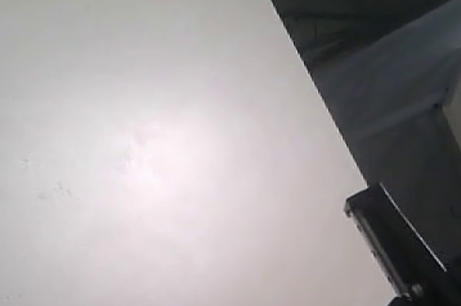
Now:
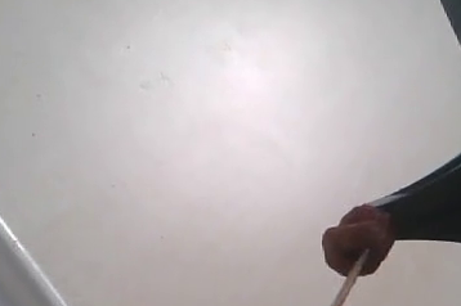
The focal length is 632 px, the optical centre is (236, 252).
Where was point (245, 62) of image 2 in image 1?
[144, 169]
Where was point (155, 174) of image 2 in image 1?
[52, 282]
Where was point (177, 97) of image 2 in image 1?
[75, 205]
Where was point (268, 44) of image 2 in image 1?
[166, 151]
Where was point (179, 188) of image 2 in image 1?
[78, 295]
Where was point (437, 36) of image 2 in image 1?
[325, 138]
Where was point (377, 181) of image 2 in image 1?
[276, 275]
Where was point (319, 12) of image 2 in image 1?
[215, 120]
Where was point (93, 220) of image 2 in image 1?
out of view
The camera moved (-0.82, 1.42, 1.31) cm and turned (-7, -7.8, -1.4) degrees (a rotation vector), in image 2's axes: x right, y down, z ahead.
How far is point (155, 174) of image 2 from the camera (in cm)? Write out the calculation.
In image 1: (52, 282)
Lens distortion: small
With the camera's turn undone = (52, 282) rotated by (7, 7.8, 1.4) degrees = (142, 201)
Shift in y = 201 − 174 = 27 px
Pixels from centre = 201 − 252 = -51 px
Depth = (focal length × move down − pixels from centre × move ahead) / shift = (632 × 1.42 − (-51) × 1.31) / 27 = (897.44 − (-66.81)) / 27 = 964.25 / 27 = 35.7 cm
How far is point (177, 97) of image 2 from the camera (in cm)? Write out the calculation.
In image 1: (75, 205)
Lens distortion: small
With the camera's turn undone = (75, 205) rotated by (7, 7.8, 1.4) degrees = (164, 125)
Shift in y = 125 − 97 = 28 px
Pixels from centre = 125 − 252 = -127 px
Depth = (focal length × move down − pixels from centre × move ahead) / shift = (632 × 1.42 − (-127) × 1.31) / 28 = (897.44 − (-166.37)) / 28 = 1063.81 / 28 = 38.0 cm
